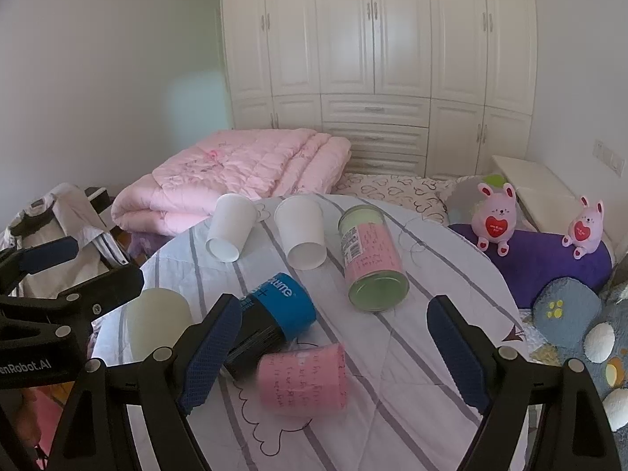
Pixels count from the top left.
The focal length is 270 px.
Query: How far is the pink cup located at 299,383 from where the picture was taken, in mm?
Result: Around 179 millimeters.
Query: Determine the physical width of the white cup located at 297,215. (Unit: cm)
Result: Somewhere near 6 centimeters.
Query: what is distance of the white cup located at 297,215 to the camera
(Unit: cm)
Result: Its depth is about 36 centimeters.
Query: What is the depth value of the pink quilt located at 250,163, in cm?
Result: About 115 centimeters.
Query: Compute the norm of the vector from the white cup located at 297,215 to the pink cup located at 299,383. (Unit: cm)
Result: About 23 centimeters.
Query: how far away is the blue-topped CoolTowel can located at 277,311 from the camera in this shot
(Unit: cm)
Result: About 24 centimeters.
